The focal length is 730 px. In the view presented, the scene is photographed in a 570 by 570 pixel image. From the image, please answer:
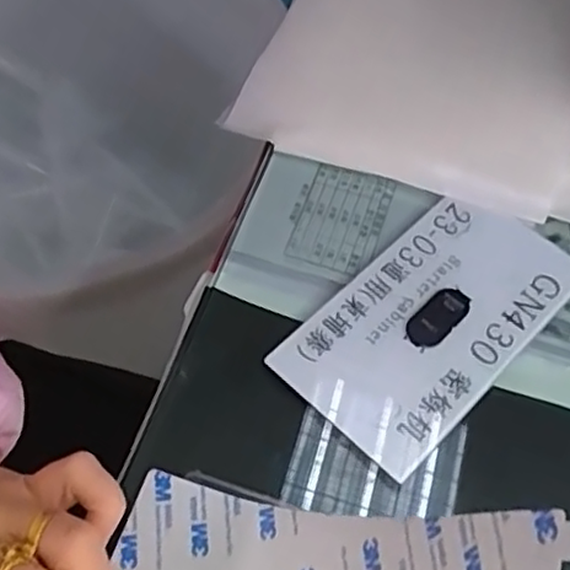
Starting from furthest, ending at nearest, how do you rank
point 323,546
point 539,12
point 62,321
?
point 62,321 → point 539,12 → point 323,546

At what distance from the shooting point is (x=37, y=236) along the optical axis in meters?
0.887

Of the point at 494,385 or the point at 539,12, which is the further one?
the point at 539,12

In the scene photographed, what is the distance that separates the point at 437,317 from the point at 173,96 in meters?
0.642

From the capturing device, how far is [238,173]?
2.930 feet

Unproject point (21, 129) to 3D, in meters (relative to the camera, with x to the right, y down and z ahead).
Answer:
(-0.314, -0.185, 0.870)

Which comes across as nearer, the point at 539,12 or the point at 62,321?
the point at 539,12

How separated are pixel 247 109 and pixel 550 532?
0.900ft

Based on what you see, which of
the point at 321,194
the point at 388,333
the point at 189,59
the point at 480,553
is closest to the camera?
the point at 480,553

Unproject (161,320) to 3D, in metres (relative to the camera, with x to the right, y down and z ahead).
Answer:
(-0.098, 0.028, 0.581)

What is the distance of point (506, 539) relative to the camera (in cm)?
20.9

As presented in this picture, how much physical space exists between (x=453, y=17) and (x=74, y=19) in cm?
59.3

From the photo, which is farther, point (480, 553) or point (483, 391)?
point (483, 391)

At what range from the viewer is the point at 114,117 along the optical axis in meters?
0.930

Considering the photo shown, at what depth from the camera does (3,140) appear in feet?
2.844

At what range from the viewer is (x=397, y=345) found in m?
0.338

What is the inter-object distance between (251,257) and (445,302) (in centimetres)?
9.6

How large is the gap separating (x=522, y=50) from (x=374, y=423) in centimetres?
26.4

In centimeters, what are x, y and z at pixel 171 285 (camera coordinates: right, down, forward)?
(-9.1, 0.1, 58.4)

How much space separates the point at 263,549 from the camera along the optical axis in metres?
0.277

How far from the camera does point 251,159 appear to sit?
34.76 inches

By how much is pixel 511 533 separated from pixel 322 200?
0.706ft

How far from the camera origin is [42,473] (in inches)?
10.58
